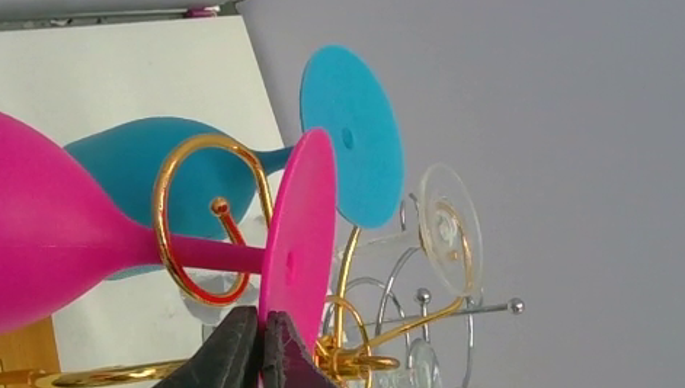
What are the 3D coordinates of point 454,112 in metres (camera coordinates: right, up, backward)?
(0.122, 0.089, -0.724)

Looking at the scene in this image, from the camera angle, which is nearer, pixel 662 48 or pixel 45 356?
pixel 45 356

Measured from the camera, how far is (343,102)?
25.4 centimetres

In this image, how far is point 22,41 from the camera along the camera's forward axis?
529 millimetres

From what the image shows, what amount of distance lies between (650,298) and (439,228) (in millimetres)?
453

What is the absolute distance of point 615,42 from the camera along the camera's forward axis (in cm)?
63.5

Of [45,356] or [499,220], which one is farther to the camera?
[499,220]

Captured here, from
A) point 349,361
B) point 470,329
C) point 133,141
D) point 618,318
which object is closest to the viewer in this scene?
point 349,361

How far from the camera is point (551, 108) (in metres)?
0.676

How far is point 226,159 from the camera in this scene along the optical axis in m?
0.287

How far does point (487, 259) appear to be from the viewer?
2.461 feet

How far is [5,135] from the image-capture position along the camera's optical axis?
0.148 m

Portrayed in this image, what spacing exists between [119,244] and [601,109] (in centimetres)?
59.9

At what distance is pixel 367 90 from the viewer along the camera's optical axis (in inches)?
10.63

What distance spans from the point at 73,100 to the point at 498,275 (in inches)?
19.68

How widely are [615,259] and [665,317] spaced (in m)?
0.078

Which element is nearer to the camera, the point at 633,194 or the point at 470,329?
the point at 633,194

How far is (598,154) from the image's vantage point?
26.27 inches

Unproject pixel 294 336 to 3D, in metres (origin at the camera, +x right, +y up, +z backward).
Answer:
(-0.009, -0.027, -0.117)

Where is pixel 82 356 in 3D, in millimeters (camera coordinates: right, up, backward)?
(-221, -138, -507)

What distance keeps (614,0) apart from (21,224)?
2.025 ft

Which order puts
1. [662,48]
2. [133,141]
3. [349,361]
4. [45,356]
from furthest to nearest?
[662,48], [45,356], [133,141], [349,361]

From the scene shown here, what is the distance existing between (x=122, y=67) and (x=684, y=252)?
0.588 meters
